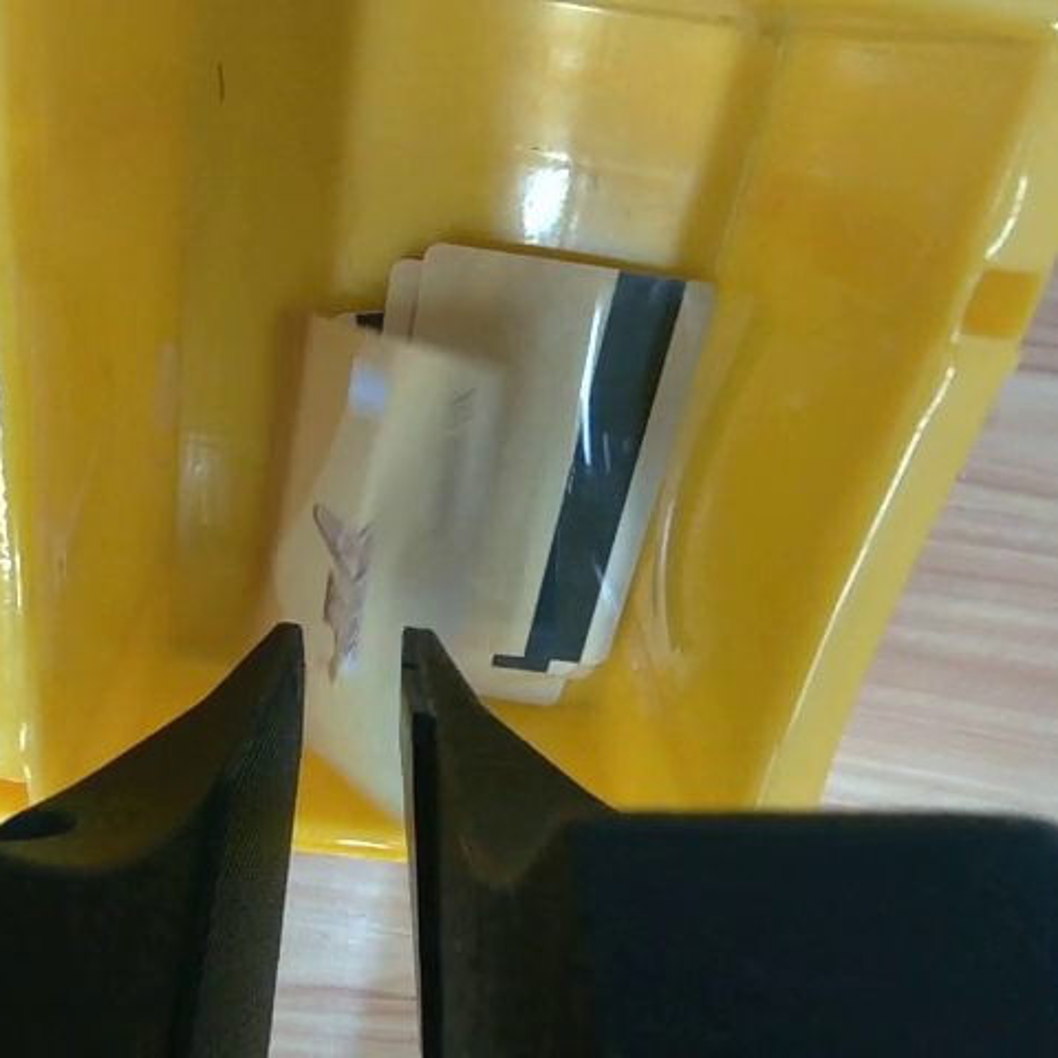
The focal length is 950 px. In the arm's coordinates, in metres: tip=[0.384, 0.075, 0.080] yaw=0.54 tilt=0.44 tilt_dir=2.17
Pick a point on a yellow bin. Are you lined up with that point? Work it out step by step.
Yellow bin: at (902, 488)
Spot straight below the gripper: (364, 570)
Offset right in the image ≈ 0.067 m
Offset up in the image ≈ 0.037 m
Image right, in the arm's axes = (cos(yaw), sin(yaw)) = (cos(0.54), sin(0.54)) = (0.858, 0.514)
Image up, in the arm's axes = (-sin(yaw), cos(yaw)) = (-0.514, 0.858)
Move = offset right × image right + offset up × image up = 0.067 × (0.858, 0.514) + 0.037 × (-0.514, 0.858) = (0.038, 0.066) m
Target = tip + move = (0.384, 0.075) + (0.038, 0.066) = (0.422, 0.141) m
Distance to move = √(0.038² + 0.066²) = 0.076 m
Lined up (within 0.02 m)? 0.076 ≥ 0.02, so no
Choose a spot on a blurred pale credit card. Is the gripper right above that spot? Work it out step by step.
Blurred pale credit card: at (402, 472)
Spot straight below the gripper: (364, 570)
Offset right in the image ≈ 0.007 m
Offset up in the image ≈ 0.017 m
Image right, in the arm's axes = (cos(yaw), sin(yaw)) = (cos(0.54), sin(0.54)) = (0.858, 0.514)
Image up, in the arm's axes = (-sin(yaw), cos(yaw)) = (-0.514, 0.858)
Move = offset right × image right + offset up × image up = 0.007 × (0.858, 0.514) + 0.017 × (-0.514, 0.858) = (-0.003, 0.018) m
Target = tip + move = (0.384, 0.075) + (-0.003, 0.018) = (0.381, 0.093) m
Distance to move = √((-0.003)² + 0.018²) = 0.018 m
Lined up (within 0.02 m)? 0.018 < 0.02, so yes
